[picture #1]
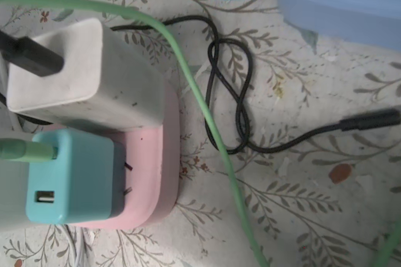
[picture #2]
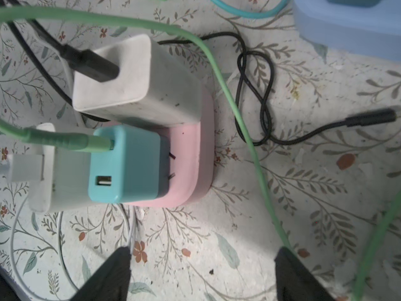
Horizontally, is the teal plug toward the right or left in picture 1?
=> Left.
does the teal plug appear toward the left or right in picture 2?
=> Left.
